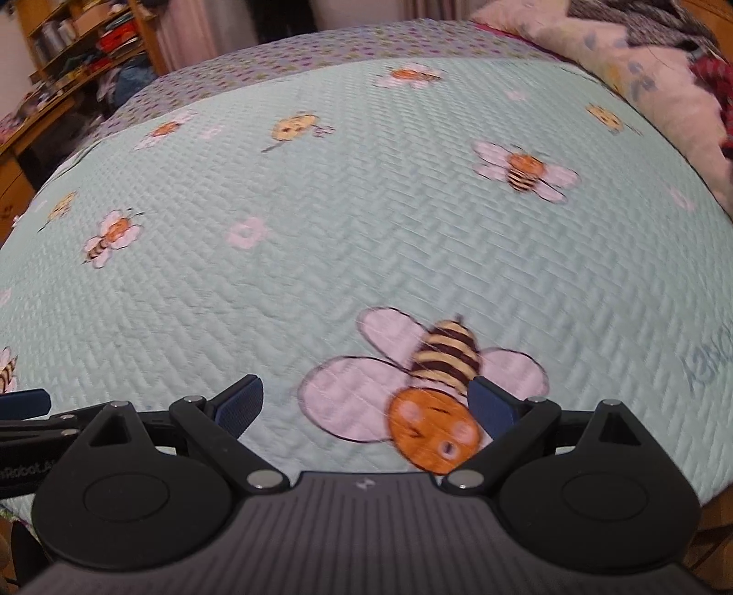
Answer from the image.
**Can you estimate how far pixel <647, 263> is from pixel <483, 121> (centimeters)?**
Around 32 cm.

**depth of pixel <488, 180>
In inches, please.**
Around 14 in.

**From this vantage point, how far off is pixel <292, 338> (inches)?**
Around 11 in.

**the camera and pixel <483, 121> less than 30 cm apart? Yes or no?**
No.

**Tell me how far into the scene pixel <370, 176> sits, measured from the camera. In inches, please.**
Around 15 in.

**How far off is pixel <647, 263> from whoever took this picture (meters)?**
Around 0.26 m.

